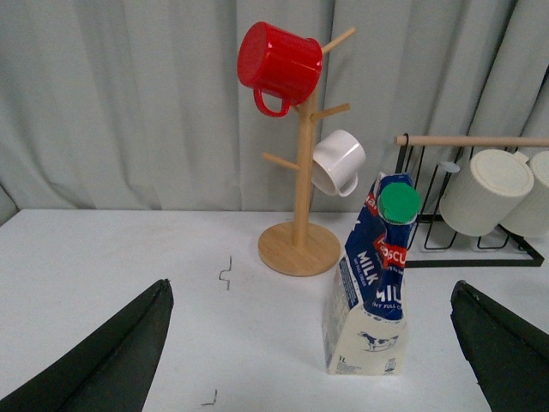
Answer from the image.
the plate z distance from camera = Plate not found
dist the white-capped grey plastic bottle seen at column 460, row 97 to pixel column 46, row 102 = White-capped grey plastic bottle not found
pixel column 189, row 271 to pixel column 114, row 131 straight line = 24.1 centimeters
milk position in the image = column 373, row 275
